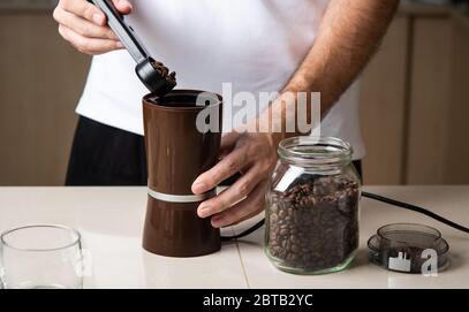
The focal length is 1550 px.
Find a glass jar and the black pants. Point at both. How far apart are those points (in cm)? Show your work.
Glass jar: at (312, 206), depth ≈ 162.1 cm
Black pants: at (111, 156), depth ≈ 210.2 cm
Offset across the image ≈ 26.1 cm
Depth offset = 210.2 - 162.1 = 48.1 cm
Distance = √(offset across the image² + depth offset²) = √(26.1² + 48.1²) = 54.7 cm
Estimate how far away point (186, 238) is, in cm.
168.3
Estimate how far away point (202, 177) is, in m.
1.663
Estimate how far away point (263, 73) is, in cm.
203.8
